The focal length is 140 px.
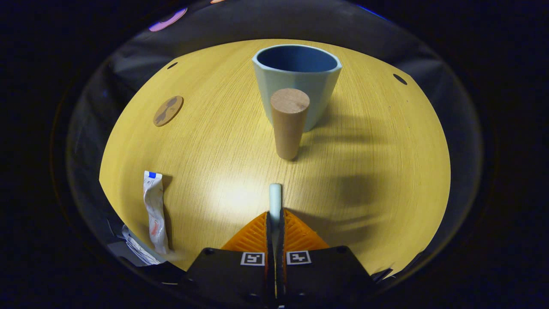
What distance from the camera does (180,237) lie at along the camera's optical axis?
0.445ft

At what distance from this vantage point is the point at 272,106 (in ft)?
0.23

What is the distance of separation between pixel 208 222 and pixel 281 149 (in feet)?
0.45

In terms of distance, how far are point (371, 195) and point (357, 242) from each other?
73mm

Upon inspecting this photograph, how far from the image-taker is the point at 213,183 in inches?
6.25

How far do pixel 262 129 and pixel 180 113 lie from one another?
6.74 inches

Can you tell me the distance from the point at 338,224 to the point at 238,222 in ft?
0.39

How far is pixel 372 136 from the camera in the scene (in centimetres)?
16.3

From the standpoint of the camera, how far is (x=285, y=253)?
0.07 m

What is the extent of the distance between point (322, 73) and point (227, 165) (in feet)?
0.49

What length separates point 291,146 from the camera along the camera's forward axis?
11.3cm

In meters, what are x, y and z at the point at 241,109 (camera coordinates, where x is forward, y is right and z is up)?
(0.191, -0.050, 0.083)

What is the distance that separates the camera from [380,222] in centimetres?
12.5

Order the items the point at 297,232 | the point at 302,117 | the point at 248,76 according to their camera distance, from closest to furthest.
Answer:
the point at 302,117 → the point at 297,232 → the point at 248,76

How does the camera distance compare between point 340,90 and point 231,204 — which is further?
point 340,90

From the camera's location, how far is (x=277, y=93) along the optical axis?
0.232ft

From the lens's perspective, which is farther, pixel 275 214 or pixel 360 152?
pixel 360 152

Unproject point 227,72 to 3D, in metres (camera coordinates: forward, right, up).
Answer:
(0.231, -0.103, 0.210)

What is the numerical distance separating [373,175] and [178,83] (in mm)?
475

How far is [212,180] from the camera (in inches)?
6.30

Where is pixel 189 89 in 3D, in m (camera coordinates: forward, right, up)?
(0.226, -0.192, 0.174)

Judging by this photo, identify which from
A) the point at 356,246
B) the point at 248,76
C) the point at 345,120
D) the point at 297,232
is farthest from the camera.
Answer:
the point at 248,76

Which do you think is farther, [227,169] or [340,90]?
[340,90]
